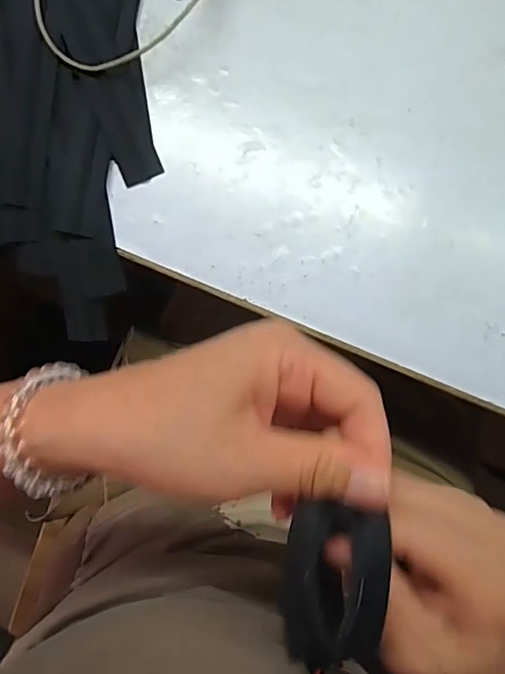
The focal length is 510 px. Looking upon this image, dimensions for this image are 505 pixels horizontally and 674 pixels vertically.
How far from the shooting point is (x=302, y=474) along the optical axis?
7.18 inches

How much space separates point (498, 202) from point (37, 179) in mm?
336

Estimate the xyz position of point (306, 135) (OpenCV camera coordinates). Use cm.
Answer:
(4.0, -14.8, 38.2)

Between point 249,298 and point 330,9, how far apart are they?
0.220m

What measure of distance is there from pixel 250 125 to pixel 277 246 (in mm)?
92

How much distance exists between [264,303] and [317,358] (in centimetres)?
18.9

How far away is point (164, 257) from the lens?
384 mm

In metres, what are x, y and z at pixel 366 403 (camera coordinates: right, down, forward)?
(0.044, 0.026, 0.196)

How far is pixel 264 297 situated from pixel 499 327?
171mm

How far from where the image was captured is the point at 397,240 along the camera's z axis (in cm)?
37.7

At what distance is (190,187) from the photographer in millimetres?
387

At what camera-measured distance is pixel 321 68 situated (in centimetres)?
38.2

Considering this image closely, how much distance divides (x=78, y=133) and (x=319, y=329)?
0.745 ft

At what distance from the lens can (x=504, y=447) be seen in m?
0.515

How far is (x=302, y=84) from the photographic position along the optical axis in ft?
1.257

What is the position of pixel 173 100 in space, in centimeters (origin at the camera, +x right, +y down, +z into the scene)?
(-5.9, -17.6, 38.9)

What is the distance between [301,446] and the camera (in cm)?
18.5

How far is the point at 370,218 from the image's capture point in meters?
0.378
